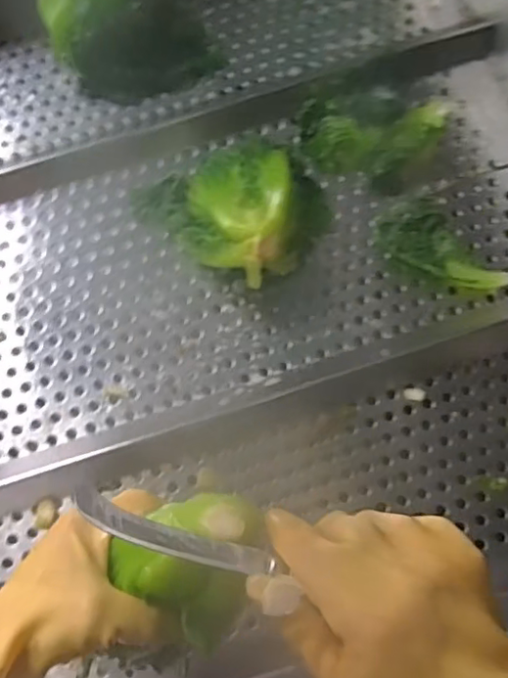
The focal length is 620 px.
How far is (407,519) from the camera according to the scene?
1.152 ft

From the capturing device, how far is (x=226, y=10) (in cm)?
75.7

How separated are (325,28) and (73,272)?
407 mm

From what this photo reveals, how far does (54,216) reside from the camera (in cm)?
66.2

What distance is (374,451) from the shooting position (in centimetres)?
61.0

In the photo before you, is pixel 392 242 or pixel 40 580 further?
pixel 392 242

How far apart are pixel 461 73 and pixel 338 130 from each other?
16.7 cm

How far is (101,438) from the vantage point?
588 millimetres

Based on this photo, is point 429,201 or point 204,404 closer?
point 204,404

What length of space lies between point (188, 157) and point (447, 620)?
53.5cm

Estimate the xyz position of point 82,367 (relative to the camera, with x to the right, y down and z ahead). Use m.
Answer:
(-0.175, 0.029, 0.608)

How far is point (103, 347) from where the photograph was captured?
0.62 m

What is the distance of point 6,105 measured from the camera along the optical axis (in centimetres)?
69.7

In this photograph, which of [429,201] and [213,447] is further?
[429,201]

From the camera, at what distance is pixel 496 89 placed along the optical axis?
2.501 ft

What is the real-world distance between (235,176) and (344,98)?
0.18m

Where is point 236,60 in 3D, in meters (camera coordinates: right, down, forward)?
(-0.026, -0.312, 0.734)

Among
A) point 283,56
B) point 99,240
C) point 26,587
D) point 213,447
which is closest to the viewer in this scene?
point 26,587

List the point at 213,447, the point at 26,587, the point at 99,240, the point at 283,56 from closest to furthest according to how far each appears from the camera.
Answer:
the point at 26,587 < the point at 213,447 < the point at 99,240 < the point at 283,56

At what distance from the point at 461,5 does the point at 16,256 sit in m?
0.57

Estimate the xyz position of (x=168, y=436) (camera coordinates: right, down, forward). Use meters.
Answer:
(-0.085, 0.096, 0.594)

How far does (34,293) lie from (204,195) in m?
0.20

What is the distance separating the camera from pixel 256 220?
0.59m
